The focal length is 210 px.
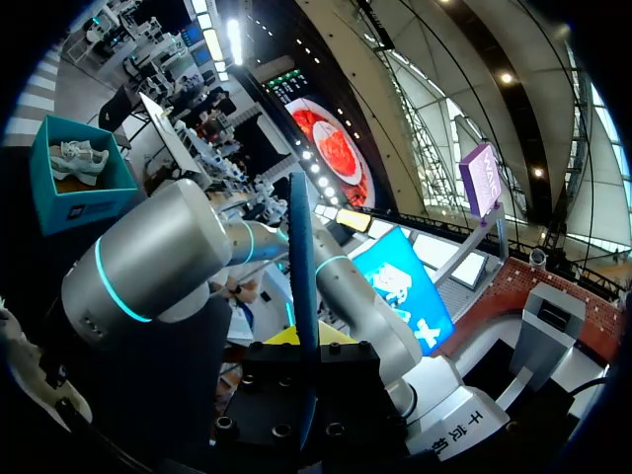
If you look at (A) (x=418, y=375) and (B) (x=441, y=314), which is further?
(B) (x=441, y=314)

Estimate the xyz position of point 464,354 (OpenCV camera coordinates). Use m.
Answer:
(1.497, 1.116, 1.451)

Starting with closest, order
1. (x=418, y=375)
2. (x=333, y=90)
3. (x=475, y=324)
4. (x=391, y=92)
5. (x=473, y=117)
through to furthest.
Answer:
1. (x=418, y=375)
2. (x=475, y=324)
3. (x=473, y=117)
4. (x=391, y=92)
5. (x=333, y=90)

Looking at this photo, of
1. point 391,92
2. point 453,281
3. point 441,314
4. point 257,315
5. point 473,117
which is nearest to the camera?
point 441,314

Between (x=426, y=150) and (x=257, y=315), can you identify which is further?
(x=426, y=150)

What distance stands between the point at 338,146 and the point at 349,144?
14.43 inches

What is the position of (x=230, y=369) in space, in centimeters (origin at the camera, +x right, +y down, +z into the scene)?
(-74.8, 114.7, 151.2)

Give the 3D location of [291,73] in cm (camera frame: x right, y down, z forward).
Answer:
(-74.4, -562.3, 529.0)

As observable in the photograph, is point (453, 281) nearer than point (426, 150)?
Yes

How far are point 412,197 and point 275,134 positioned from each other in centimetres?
478.2

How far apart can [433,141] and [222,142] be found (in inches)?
232.68

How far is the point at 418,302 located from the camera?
1.309 meters

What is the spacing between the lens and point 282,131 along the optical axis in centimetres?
603.5

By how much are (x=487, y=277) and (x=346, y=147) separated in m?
5.469

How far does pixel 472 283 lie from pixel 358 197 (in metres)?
4.726

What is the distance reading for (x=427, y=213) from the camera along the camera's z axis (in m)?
5.556

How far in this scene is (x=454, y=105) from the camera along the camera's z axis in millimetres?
3647

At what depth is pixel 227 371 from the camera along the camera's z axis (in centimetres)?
148.8

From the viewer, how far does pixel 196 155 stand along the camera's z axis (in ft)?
7.527

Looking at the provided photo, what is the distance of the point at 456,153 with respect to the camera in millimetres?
4650

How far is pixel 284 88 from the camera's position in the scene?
17.916ft

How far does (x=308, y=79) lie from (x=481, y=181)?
6653mm

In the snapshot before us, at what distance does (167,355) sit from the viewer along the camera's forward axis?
40.8cm
